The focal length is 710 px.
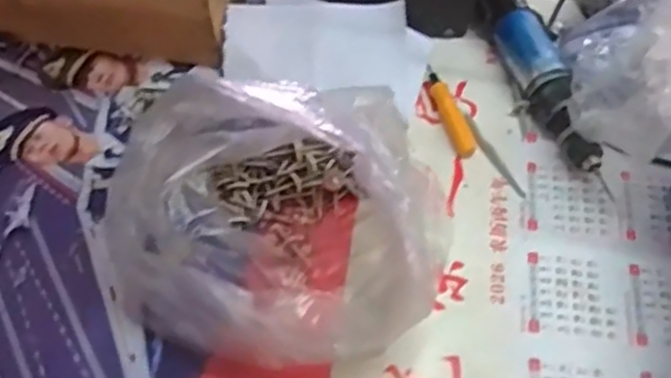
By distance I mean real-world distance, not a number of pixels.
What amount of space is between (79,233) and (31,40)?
0.213m

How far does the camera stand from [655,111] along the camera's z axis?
0.457 m

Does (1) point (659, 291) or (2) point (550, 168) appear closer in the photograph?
(1) point (659, 291)

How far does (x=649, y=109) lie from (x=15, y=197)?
1.487ft

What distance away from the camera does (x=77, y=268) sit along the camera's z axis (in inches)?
19.99

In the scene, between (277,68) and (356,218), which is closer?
(356,218)

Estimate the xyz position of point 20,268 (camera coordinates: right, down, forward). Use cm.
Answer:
(-22.0, 5.6, 50.7)

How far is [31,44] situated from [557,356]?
0.500m

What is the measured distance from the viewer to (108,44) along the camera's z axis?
61.7 centimetres

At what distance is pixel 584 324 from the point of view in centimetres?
47.4

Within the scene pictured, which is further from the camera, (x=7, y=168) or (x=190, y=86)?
(x=7, y=168)

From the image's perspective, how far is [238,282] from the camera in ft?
1.536

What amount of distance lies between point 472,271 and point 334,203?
0.369ft

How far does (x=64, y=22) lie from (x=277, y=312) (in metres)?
0.328

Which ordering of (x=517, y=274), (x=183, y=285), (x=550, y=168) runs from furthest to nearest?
(x=550, y=168)
(x=517, y=274)
(x=183, y=285)

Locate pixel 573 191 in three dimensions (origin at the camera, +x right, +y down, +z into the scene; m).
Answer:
(0.182, 0.002, 0.536)

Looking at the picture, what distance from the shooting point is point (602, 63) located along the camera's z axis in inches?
20.71

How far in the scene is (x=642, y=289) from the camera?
1.603ft

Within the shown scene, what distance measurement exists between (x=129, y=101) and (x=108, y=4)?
0.254ft

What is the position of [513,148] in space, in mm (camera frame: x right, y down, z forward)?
(141, -32, 561)

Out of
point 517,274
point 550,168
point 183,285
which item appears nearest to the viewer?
point 183,285

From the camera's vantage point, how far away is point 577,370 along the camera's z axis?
0.454 m

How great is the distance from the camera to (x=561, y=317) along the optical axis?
478 mm
